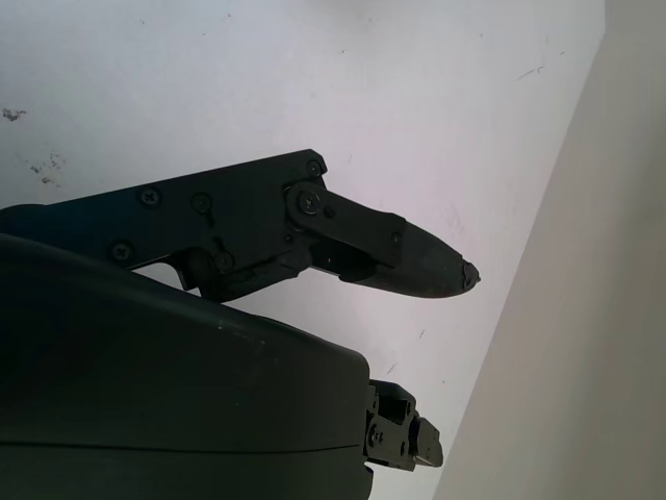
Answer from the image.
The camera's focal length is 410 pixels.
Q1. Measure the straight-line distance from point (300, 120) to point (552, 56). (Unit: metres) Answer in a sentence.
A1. In the real scene, point (300, 120) and point (552, 56) are separated by 0.460 m, point to point.

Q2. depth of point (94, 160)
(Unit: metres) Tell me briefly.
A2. The depth of point (94, 160) is 0.159 m.

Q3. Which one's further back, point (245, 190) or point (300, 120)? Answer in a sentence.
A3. Between point (300, 120) and point (245, 190), the one that lies farther from the camera is point (300, 120).

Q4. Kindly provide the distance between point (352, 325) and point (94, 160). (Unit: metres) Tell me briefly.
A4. As the crow flies, point (352, 325) to point (94, 160) is 0.204 m.

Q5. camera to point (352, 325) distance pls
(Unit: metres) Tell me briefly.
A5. The picture puts point (352, 325) at a depth of 0.309 m.

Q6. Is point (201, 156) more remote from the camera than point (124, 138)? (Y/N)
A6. Y.

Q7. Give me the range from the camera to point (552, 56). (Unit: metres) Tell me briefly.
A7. In camera coordinates, point (552, 56) has a depth of 0.532 m.

